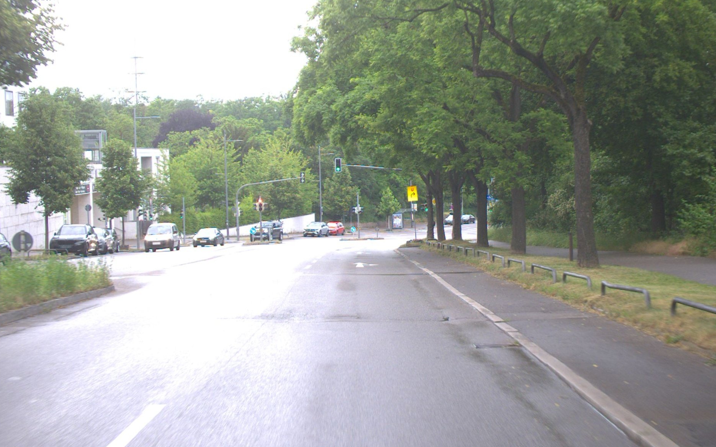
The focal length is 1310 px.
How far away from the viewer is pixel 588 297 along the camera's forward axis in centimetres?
1965

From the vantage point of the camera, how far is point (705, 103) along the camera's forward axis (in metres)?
39.3

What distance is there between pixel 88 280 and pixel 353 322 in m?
6.93

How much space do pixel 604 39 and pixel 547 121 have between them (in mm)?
10841

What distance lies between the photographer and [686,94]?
125ft

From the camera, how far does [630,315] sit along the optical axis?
16.4m

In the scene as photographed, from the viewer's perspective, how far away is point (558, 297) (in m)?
22.3

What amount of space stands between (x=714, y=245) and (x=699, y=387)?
81.7ft

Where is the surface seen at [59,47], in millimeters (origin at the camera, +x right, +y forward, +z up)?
(-4256, 18666, 2502)

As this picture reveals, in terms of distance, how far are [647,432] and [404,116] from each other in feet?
93.2

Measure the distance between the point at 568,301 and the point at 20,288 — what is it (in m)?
8.96

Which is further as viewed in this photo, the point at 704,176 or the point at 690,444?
the point at 704,176

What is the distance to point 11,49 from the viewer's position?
1802 cm

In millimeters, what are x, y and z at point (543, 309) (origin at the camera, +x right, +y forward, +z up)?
(2778, 19622, -1288)

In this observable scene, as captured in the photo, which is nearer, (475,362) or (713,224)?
(475,362)

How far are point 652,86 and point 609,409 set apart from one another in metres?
29.2

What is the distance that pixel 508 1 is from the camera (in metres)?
26.4

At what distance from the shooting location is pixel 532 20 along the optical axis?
2403cm

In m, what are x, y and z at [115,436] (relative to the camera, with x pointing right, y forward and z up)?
(-1.64, 8.89, -1.44)

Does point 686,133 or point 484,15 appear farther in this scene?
point 686,133

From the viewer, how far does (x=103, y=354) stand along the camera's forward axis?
1405 centimetres

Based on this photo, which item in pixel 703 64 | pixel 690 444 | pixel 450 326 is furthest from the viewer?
pixel 703 64

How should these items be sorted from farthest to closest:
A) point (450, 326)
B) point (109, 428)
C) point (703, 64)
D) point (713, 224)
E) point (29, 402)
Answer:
point (703, 64), point (713, 224), point (450, 326), point (29, 402), point (109, 428)
